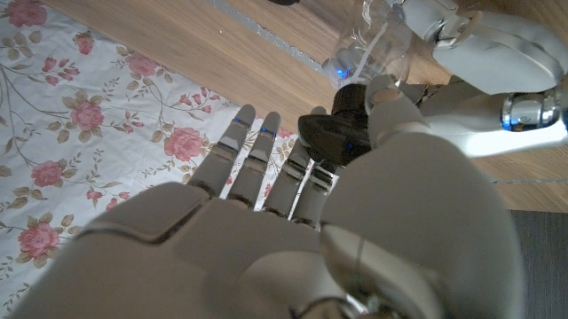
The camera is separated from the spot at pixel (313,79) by 13.6 inches.
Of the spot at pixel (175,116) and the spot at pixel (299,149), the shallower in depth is the spot at pixel (299,149).
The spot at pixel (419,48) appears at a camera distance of 9.4 inches.
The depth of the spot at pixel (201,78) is 18.3 inches.
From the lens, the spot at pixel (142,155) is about 17.9 inches away.
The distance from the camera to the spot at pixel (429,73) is 10.5 inches.
